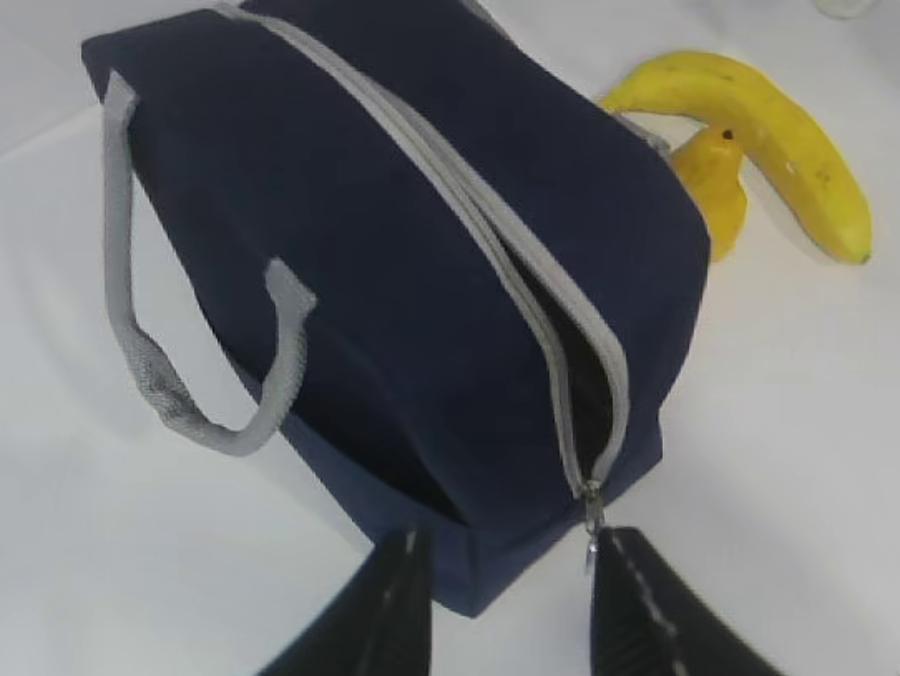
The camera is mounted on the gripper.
[INFO] the grey webbing handle offset from gripper (L/R): Left 5.5 in.
[INFO] lateral gap from the gripper to the navy fabric at pixel 420,419: Left 1.0 in.
[INFO] the zipper at pixel 487,216 L-R distance from jaws: Left 0.2 in.
[INFO] the navy fabric at pixel 420,419 ahead of fingertips along the gripper's axis: 4.4 in.
[INFO] the grey webbing handle forward distance from tips along the gripper's pointing direction: 8.1 in.
[INFO] the zipper at pixel 487,216 range from camera: 9.6 in.
